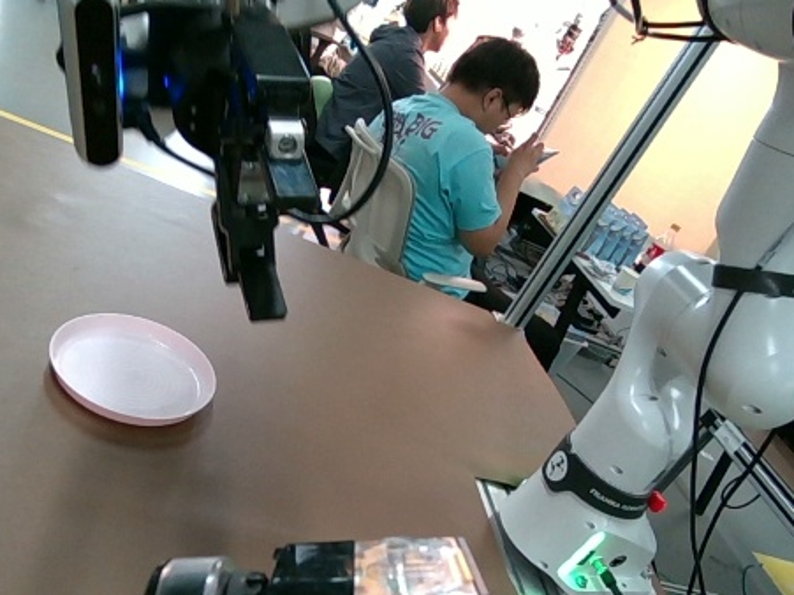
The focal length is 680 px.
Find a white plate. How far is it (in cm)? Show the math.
Position in the image: (136, 372)
Endpoints: (52, 343), (212, 397)
Apparent size = sqrt((212 - 52)^2 + (397 - 343)^2) = 169 px
Real size: about 19.2 cm
Depth = focal length * real size / apparent size = 680 * 19.2 / 169 = 77.3 cm
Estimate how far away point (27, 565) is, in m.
0.557
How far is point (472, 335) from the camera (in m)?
1.409
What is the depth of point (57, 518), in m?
0.608
